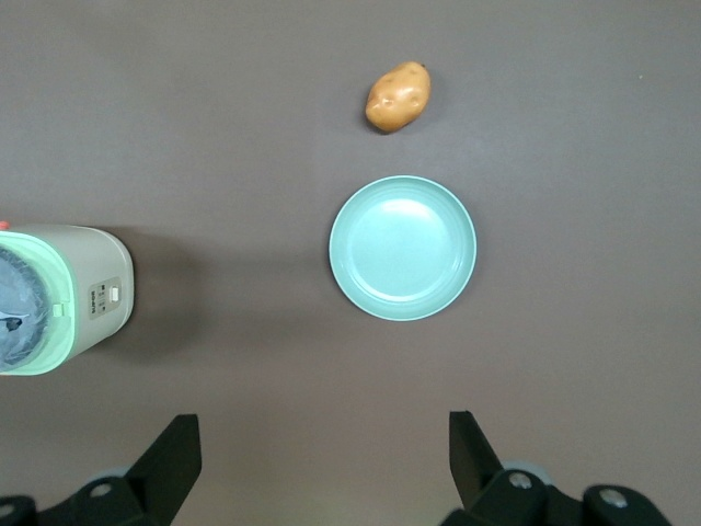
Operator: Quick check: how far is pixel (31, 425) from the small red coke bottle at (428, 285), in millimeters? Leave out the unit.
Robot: not in view
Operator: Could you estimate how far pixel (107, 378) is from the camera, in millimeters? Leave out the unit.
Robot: 640
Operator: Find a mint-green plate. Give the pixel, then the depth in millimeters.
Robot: (403, 248), 591 millimeters
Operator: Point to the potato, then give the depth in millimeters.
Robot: (399, 96), 516 millimeters
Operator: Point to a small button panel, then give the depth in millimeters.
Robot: (102, 296), 517 millimeters
